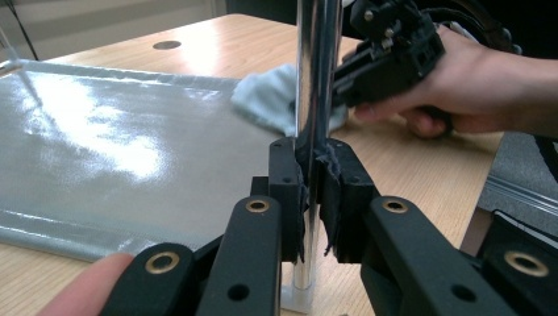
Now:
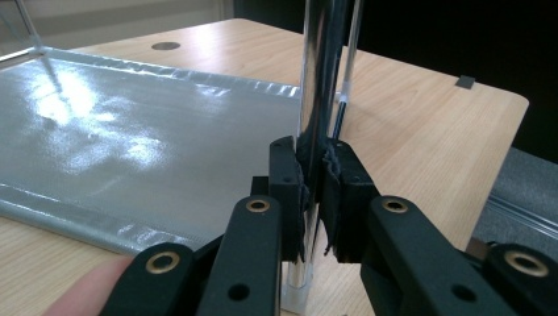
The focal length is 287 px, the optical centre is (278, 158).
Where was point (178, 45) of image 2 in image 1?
[179, 43]
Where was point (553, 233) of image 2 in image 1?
[552, 209]
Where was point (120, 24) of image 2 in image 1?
[113, 25]
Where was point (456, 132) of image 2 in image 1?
hidden
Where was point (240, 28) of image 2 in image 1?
[237, 23]
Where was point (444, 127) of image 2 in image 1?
hidden
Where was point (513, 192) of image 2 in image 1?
[512, 172]
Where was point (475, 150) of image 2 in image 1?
hidden
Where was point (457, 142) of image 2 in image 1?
hidden
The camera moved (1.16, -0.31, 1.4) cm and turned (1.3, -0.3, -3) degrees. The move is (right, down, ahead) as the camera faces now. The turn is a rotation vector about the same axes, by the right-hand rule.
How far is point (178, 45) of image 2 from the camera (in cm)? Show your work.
In image 1: (179, 43)
Lens distortion: small
With the camera's turn undone = (179, 43) rotated by (-1.3, 0.3, 3) degrees = (187, 46)
Parallax in x = 187 − 178 = 9 px, too small to triangulate
Estimated depth ≈ 51.1 cm
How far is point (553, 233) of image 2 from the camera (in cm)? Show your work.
In image 1: (552, 209)
Lens distortion: small
With the camera's turn undone = (552, 209) rotated by (-1.3, 0.3, 3) degrees = (553, 231)
Parallax in y = 231 − 233 = -2 px, too small to triangulate
Estimated depth ≈ 104.2 cm
